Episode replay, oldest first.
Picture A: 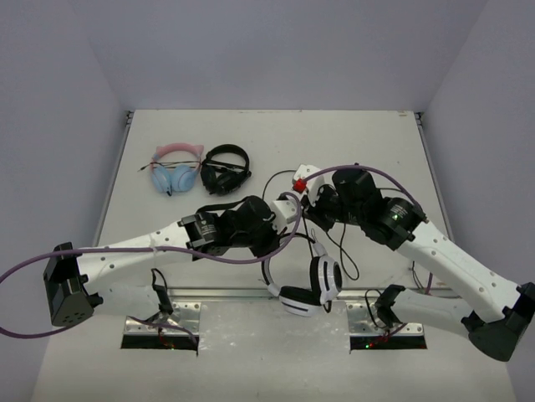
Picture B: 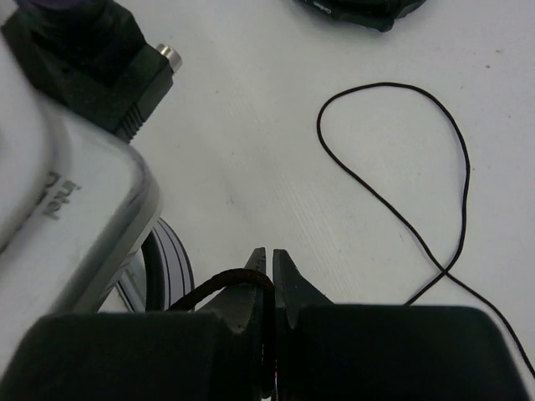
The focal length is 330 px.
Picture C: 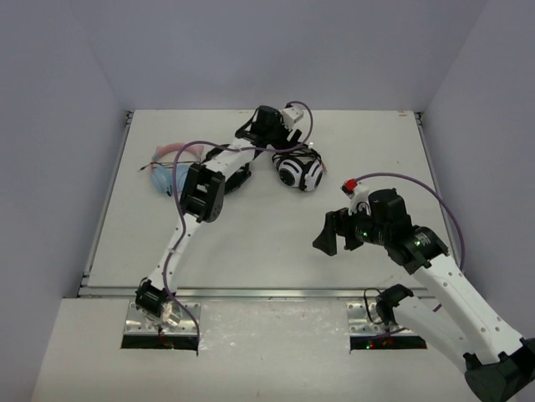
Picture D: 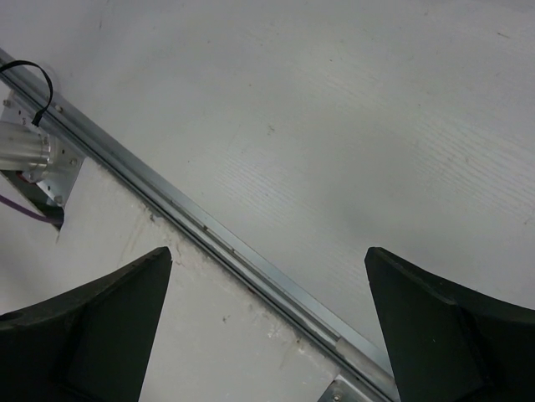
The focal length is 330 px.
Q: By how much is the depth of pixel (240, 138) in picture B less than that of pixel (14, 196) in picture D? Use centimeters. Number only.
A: 13.0
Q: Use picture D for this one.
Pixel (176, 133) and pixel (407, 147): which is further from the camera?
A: pixel (176, 133)
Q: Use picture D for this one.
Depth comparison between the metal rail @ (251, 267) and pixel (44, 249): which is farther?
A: pixel (44, 249)
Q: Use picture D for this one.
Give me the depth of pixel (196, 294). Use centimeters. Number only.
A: 37.1
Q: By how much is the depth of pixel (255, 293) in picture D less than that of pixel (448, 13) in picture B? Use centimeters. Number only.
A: 7.7
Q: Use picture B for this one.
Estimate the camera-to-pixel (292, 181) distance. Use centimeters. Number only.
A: 38.5
